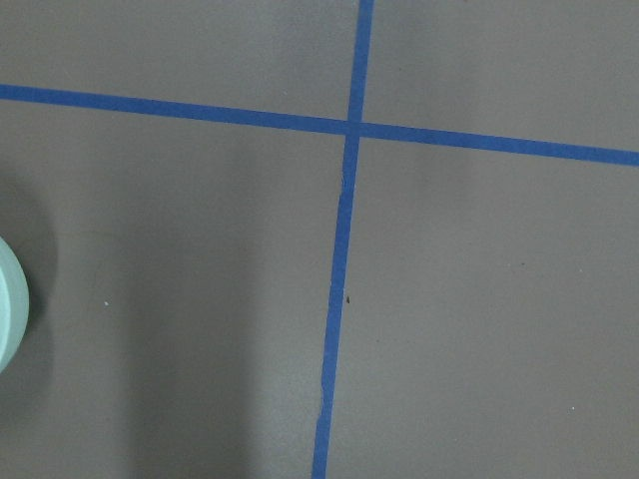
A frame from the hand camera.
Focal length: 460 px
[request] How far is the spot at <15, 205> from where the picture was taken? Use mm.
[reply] approximately 316 millimetres
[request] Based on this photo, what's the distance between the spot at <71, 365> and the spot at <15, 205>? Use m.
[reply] approximately 0.118 metres
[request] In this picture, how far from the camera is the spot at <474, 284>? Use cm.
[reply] approximately 32.8 centimetres
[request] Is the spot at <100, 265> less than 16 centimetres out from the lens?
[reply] no
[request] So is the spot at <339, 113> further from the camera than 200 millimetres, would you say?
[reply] yes
